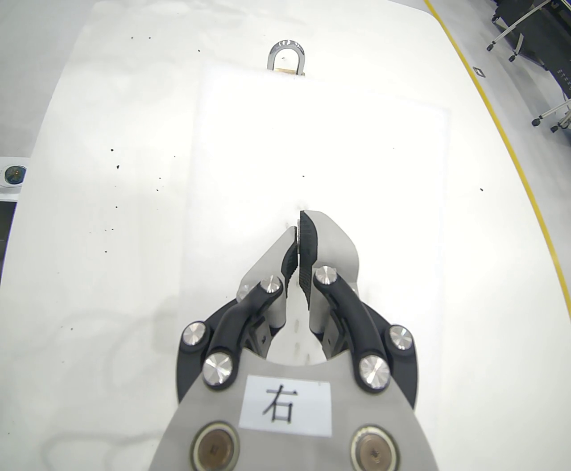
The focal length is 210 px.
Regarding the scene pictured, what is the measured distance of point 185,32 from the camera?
0.904ft

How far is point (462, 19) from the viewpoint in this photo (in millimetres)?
2285

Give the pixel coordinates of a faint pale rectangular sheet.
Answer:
(321,147)

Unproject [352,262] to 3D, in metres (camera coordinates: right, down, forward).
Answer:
(0.027, 0.017, 0.089)

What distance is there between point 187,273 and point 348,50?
1.242ft

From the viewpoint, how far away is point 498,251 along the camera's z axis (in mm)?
240

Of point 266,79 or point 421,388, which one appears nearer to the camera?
point 421,388

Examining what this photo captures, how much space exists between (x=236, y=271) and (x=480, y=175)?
33.4 cm

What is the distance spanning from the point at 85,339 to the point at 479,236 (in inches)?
15.80

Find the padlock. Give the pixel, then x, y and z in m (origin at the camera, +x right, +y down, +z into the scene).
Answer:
[286,59], at (-0.001, -0.221, 0.284)

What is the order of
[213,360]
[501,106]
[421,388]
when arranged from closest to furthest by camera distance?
[213,360] → [421,388] → [501,106]

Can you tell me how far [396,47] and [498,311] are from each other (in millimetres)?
410

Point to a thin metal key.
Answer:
[295,234]

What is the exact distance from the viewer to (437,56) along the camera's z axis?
0.355m

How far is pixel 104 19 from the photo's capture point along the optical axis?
26.8 cm

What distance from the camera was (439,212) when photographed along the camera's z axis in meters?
0.242

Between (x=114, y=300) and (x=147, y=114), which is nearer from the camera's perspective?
(x=114, y=300)

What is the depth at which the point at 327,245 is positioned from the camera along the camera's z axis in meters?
0.091

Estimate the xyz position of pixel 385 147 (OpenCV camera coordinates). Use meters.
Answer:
(0.121, -0.092, 0.261)

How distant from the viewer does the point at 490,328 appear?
206mm
